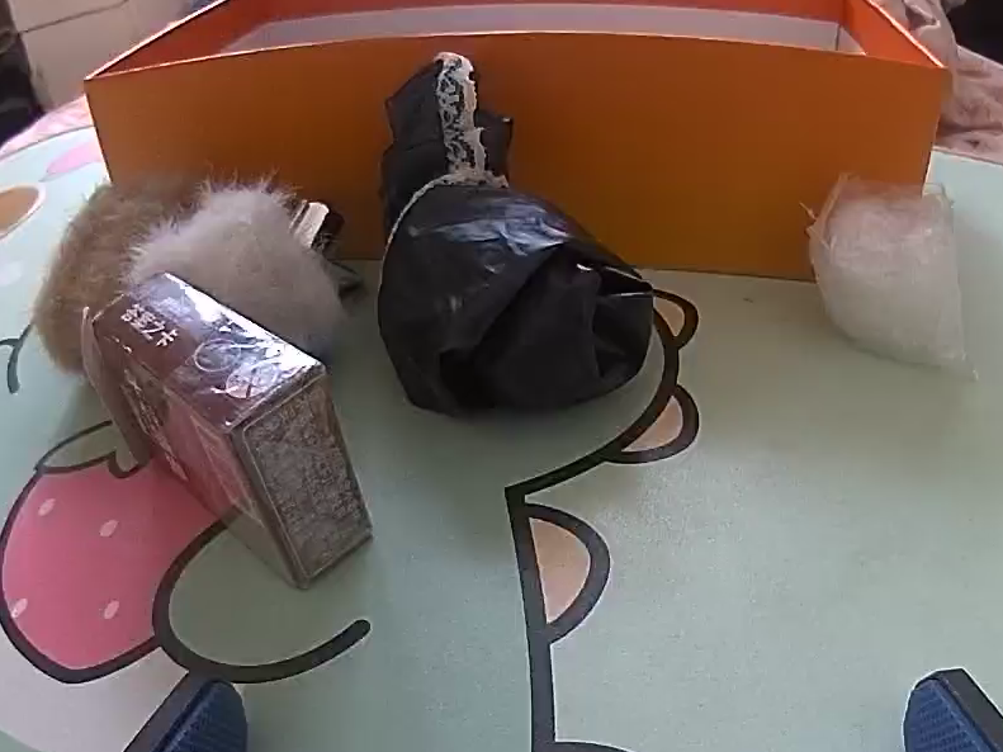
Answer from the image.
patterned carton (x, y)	(x=241, y=420)
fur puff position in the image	(x=197, y=261)
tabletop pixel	(x=831, y=483)
